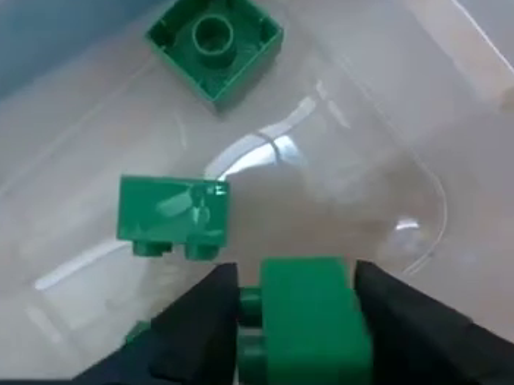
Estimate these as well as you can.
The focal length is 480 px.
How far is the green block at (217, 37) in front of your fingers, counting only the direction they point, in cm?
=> 7.3 cm.
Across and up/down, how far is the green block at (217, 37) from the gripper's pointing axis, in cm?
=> 2.1 cm left and 5.4 cm up.
